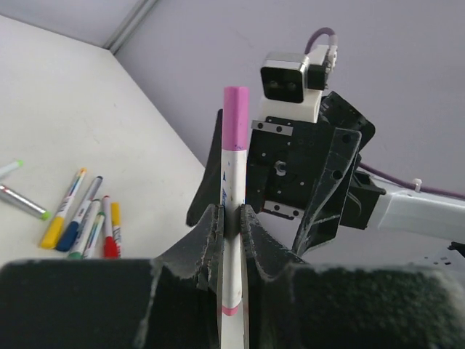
In the comparison between the pink cap @ <235, 139> and the grey pen, the closer to the camera is the pink cap.
End to end, the pink cap @ <235, 139> spans about 3 centimetres.
The distance of the grey pen @ <9, 195> from the pink cap @ <235, 139> is about 29 centimetres.
